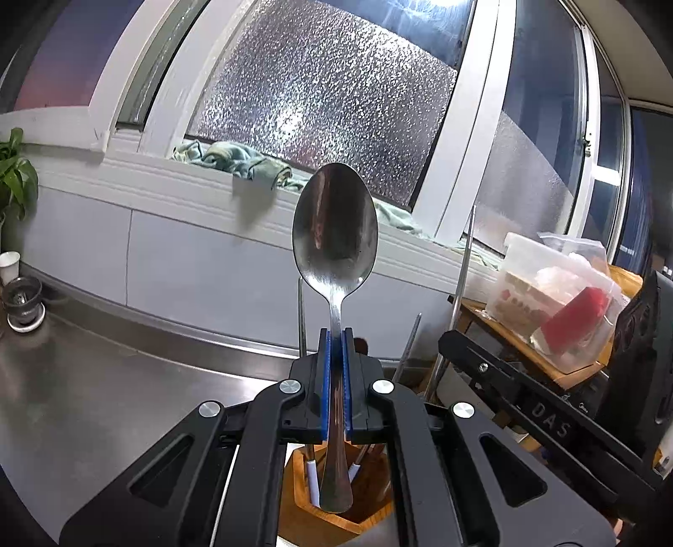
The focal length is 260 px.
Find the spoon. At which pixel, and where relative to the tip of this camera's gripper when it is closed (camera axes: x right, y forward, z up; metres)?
(335,227), offset (0.000, -0.007, 0.056)

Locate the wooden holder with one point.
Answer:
(317, 527)

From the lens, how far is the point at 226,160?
25.0 cm

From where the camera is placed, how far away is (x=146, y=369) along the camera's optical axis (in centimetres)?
25.0

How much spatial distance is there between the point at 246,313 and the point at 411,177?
0.977 feet

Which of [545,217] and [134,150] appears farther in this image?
[545,217]

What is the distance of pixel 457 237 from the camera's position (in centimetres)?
40.5

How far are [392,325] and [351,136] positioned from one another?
0.28 metres

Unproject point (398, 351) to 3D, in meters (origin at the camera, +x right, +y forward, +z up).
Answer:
(0.105, 0.412, -0.135)

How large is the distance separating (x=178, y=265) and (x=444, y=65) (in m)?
0.48

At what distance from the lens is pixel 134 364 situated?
0.805ft

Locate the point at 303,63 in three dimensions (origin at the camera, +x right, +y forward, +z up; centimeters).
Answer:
(-4.3, 25.6, 27.0)

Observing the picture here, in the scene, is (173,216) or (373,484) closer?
(373,484)

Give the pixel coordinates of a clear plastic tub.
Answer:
[543, 290]

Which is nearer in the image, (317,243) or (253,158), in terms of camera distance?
(317,243)

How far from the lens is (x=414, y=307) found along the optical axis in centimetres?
38.2

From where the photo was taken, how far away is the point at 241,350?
0.31 metres

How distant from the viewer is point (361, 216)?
0.12 m

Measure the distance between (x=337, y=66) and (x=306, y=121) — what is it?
94 mm

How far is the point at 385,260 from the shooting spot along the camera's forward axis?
33.8 cm
